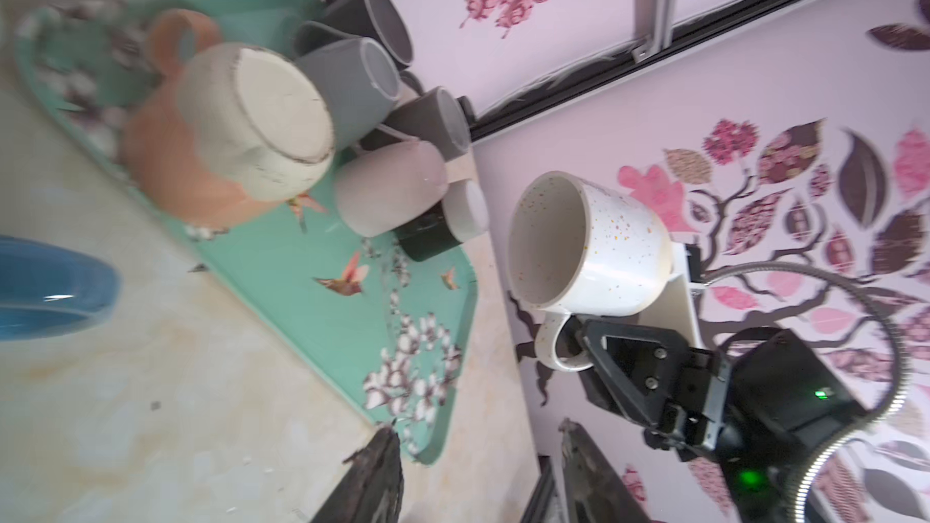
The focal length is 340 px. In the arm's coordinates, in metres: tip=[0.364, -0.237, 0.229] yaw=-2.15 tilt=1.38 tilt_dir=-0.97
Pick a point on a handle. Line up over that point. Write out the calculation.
Handle: pixel (177, 19)
Spot straight below the gripper: (86, 496)
Gap right in the image ≈ -0.103 m (measured in the arm's xy plane; from this camera angle, the point appears right of the landing spot)
Gap up in the image ≈ 0.219 m
Image right, in the arm's axes = (cos(yaw), sin(yaw)) = (cos(-2.15), sin(-2.15)) = (-0.547, -0.837)
Image up, in the arm's axes = (-sin(yaw), cos(yaw)) = (0.837, -0.547)
Move = gap right × image right + gap up × image up = -0.103 × (-0.547, -0.837) + 0.219 × (0.837, -0.547) = (0.240, -0.034) m
New position = tip + move = (0.364, -0.237) + (0.240, -0.034) = (0.604, -0.271) m
Distance to move = √(0.240² + (-0.034)²) = 0.242 m
Lined up already (within 0.02 m)? 0.242 ≥ 0.02, so no
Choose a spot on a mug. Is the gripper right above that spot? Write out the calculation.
Mug: pixel (589, 262)
Spot straight below the gripper: (86, 496)
Gap right in the image ≈ 0.081 m
Gap up in the image ≈ 0.101 m
Image right, in the arm's axes = (cos(yaw), sin(yaw)) = (cos(-2.15), sin(-2.15)) = (-0.547, -0.837)
Image up, in the arm's axes = (-sin(yaw), cos(yaw)) = (0.837, -0.547)
Move = gap right × image right + gap up × image up = 0.081 × (-0.547, -0.837) + 0.101 × (0.837, -0.547) = (0.040, -0.123) m
New position = tip + move = (0.364, -0.237) + (0.040, -0.123) = (0.404, -0.360) m
Distance to move = √(0.040² + (-0.123)²) = 0.129 m
Lined up (within 0.02 m)? 0.129 ≥ 0.02, so no
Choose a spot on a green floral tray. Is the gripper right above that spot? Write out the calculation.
Green floral tray: pixel (371, 313)
Spot straight below the gripper: (86, 496)
Gap right in the image ≈ 0.148 m
Gap up in the image ≈ 0.163 m
Image right, in the arm's axes = (cos(yaw), sin(yaw)) = (cos(-2.15), sin(-2.15)) = (-0.547, -0.837)
Image up, in the arm's axes = (-sin(yaw), cos(yaw)) = (0.837, -0.547)
Move = gap right × image right + gap up × image up = 0.148 × (-0.547, -0.837) + 0.163 × (0.837, -0.547) = (0.055, -0.213) m
New position = tip + move = (0.364, -0.237) + (0.055, -0.213) = (0.419, -0.450) m
Distance to move = √(0.055² + (-0.213)²) = 0.220 m
Lined up (within 0.02 m)? 0.220 ≥ 0.02, so no
